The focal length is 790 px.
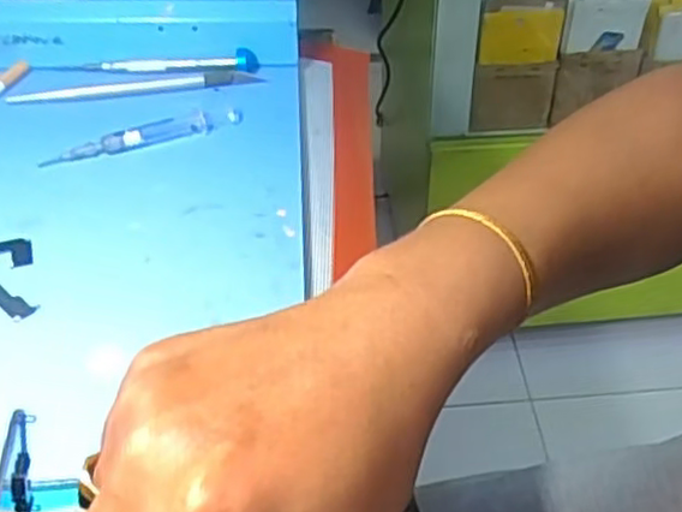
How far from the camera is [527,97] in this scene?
1.057 metres

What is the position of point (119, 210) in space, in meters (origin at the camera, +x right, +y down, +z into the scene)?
(-0.112, -0.024, 0.419)

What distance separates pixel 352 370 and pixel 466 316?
0.159 feet

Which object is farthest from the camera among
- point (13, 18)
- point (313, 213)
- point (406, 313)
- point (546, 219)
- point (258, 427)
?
point (13, 18)

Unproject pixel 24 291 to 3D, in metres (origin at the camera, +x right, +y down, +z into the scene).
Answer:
(-0.142, 0.015, 0.378)

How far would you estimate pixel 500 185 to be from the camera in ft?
1.054

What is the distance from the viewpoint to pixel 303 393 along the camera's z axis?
0.770 feet

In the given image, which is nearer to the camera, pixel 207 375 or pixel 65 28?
pixel 207 375

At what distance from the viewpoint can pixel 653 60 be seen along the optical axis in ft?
3.471

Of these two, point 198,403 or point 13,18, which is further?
point 13,18

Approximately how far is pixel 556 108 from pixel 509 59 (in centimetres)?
10.5

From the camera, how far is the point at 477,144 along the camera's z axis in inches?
43.23

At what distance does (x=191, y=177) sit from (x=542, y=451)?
3.340 ft

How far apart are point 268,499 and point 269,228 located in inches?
8.31

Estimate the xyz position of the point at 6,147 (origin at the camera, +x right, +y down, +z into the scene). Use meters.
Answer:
(-0.183, -0.061, 0.459)

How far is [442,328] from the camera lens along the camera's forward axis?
26.2cm

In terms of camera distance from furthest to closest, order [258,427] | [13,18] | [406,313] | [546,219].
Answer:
[13,18]
[546,219]
[406,313]
[258,427]

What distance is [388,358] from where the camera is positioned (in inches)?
9.74

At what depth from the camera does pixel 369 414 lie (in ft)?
0.776

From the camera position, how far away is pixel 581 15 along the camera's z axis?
1001mm

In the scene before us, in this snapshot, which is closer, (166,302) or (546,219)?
(546,219)

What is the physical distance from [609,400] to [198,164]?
3.530ft

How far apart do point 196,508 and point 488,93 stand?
92.2 centimetres
